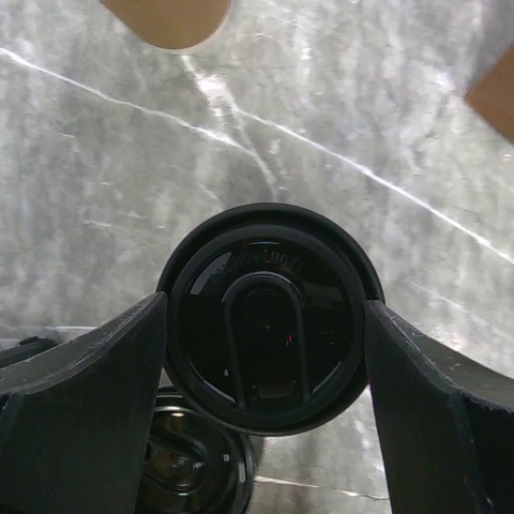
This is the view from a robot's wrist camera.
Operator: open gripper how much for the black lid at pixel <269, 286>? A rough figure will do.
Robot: Roughly 7cm.
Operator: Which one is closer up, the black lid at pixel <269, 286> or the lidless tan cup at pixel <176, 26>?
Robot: The black lid.
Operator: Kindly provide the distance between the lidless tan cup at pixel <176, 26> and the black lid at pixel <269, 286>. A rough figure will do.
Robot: Roughly 16cm.
